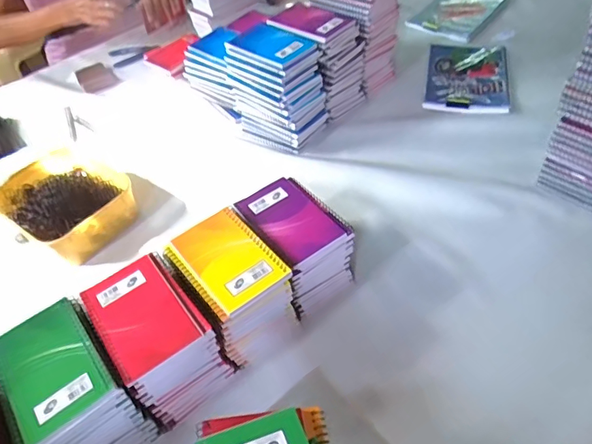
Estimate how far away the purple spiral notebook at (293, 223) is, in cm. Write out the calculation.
Endpoints: (234, 204), (353, 237)
Physical size ≈ 15.2 cm
Size in the image = √((353 - 234)² + (237 - 204)²) = 123 px
Focal length ≈ 470 px
Distance from the camera = focal length · physical size / size in the image = 470 · 15.2 / 123 = 58.1 cm
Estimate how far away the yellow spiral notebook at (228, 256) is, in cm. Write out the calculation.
Endpoints: (194, 225), (257, 297)
Physical size ≈ 10.7 cm
Size in the image = √((257 - 194)² + (297 - 225)²) = 96 px
Distance from the camera = focal length · physical size / size in the image = 470 · 10.7 / 96 = 52.4 cm
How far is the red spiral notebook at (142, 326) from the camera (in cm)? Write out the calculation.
Endpoints: (115, 272), (166, 361)
Physical size ≈ 10.4 cm
Size in the image = √((166 - 115)² + (361 - 272)²) = 103 px
Distance from the camera = focal length · physical size / size in the image = 470 · 10.4 / 103 = 47.5 cm
